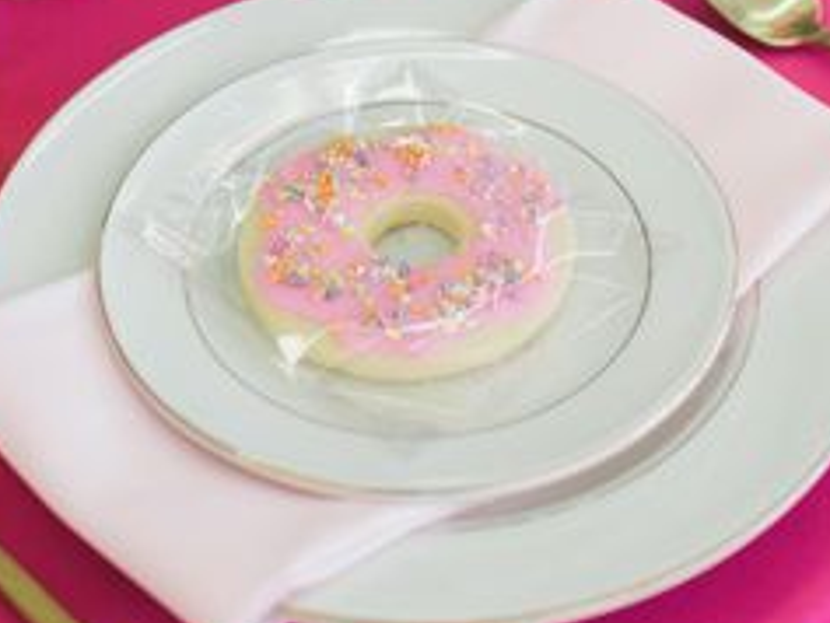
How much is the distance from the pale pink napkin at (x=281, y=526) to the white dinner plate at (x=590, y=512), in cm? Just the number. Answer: 8.6
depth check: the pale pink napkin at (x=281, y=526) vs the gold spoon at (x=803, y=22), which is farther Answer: gold spoon
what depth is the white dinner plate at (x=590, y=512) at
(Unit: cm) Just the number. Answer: 94.7
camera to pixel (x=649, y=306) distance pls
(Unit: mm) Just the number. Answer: 1002
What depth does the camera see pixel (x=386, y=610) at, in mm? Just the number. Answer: 921
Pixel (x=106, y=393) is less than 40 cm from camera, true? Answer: no
